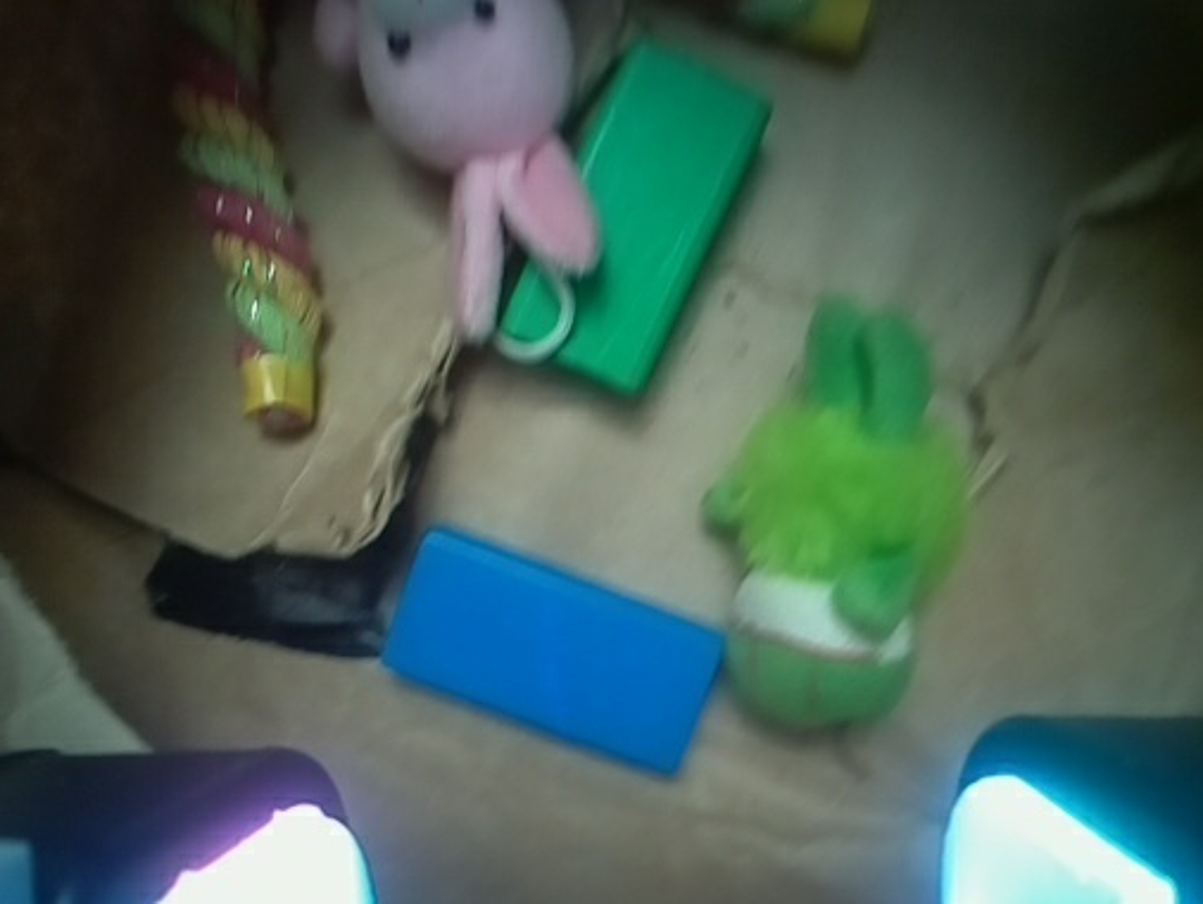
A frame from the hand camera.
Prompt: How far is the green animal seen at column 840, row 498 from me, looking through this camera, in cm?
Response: about 13.3 centimeters

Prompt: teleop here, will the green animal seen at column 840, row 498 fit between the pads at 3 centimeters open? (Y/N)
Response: N

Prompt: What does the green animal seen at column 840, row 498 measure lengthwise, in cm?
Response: about 7.4 centimeters

